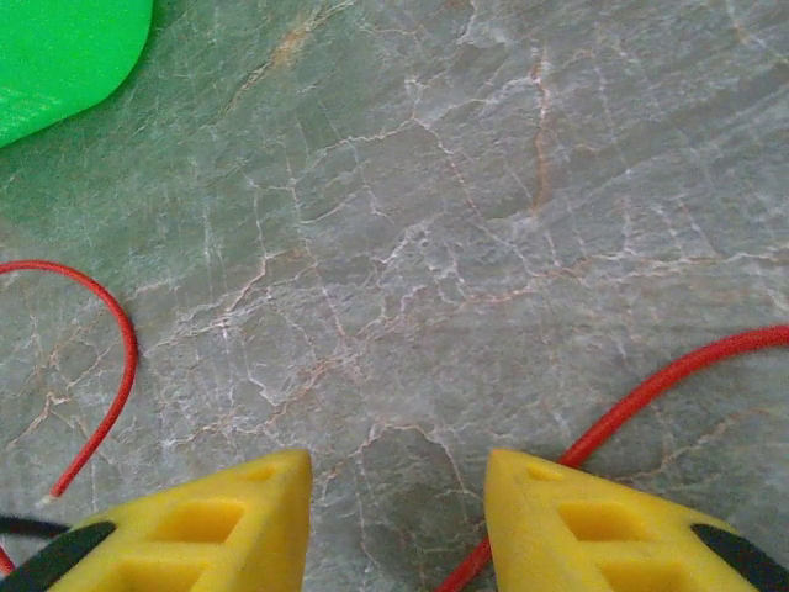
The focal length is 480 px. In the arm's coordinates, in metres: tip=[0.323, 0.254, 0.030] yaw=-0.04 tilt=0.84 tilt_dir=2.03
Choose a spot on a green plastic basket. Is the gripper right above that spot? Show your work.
Green plastic basket: pixel (67, 49)
Spot straight below the gripper: (430, 467)
Offset right in the picture ≈ -0.118 m
Offset up in the picture ≈ 0.133 m
Picture right, in the arm's axes = (cos(yaw), sin(yaw)) = (cos(-0.04), sin(-0.04)) = (0.999, -0.040)
Picture up, in the arm's axes = (-sin(yaw), cos(yaw)) = (0.040, 0.999)
Move = offset right · picture right + offset up · picture up = -0.118 · (0.999, -0.040) + 0.133 · (0.040, 0.999) = (-0.113, 0.138) m
Target = tip + move = (0.323, 0.254) + (-0.113, 0.138) = (0.210, 0.392) m
Distance to move = √((-0.113)² + 0.138²) = 0.178 m
Lined up (within 0.02 m)? 0.178 ≥ 0.02, so no
